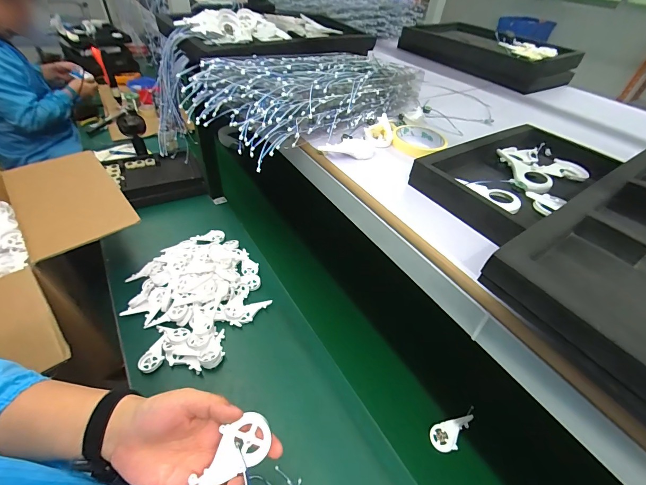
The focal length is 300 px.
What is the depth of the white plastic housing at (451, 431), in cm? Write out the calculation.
Endpoints: (429, 438), (473, 417)
Actual size ≈ 9.8 cm
Size in pixels = √((473 − 429)² + (438 − 417)²) = 49 px
Distance = focal length × actual size / size in pixels = 300 × 9.8 / 49 = 60.0 cm
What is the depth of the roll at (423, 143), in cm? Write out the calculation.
Endpoints: (392, 138), (447, 145)
Actual size ≈ 8.8 cm
Size in pixels = √((447 − 392)² + (145 − 138)²) = 55 px
Distance = focal length × actual size / size in pixels = 300 × 8.8 / 55 = 48.0 cm
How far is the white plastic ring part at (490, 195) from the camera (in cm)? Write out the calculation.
Endpoints: (457, 178), (516, 213)
Actual size ≈ 8.6 cm
Size in pixels = √((516 − 457)² + (213 − 178)²) = 69 px
Distance = focal length × actual size / size in pixels = 300 × 8.6 / 69 = 37.4 cm
